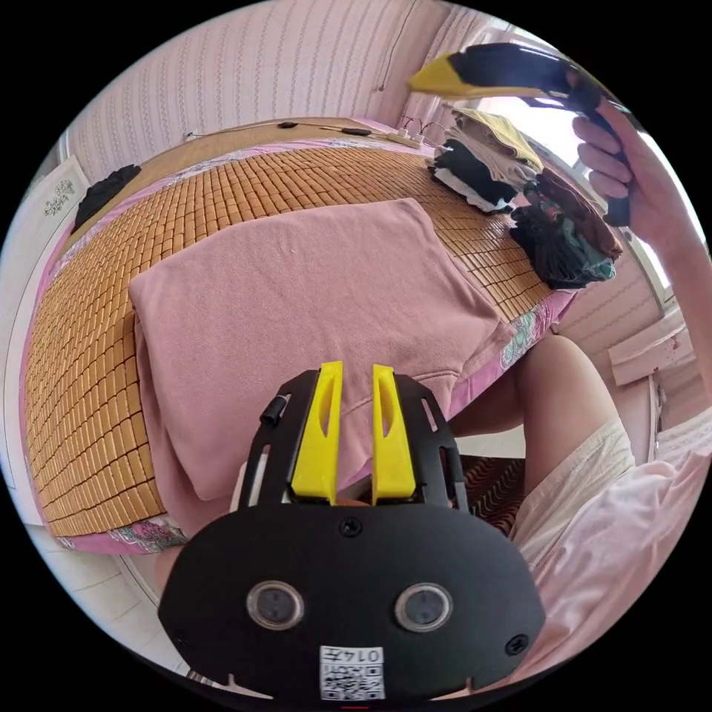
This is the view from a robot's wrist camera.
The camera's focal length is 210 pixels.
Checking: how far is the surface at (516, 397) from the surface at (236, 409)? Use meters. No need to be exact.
0.53 meters.

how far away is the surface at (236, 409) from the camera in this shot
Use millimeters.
177 millimeters.

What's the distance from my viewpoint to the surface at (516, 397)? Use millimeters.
400 millimeters.

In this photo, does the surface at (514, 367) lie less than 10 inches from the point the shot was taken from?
No.

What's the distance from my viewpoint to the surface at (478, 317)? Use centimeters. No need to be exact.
28 centimeters.

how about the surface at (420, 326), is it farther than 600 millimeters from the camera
No.

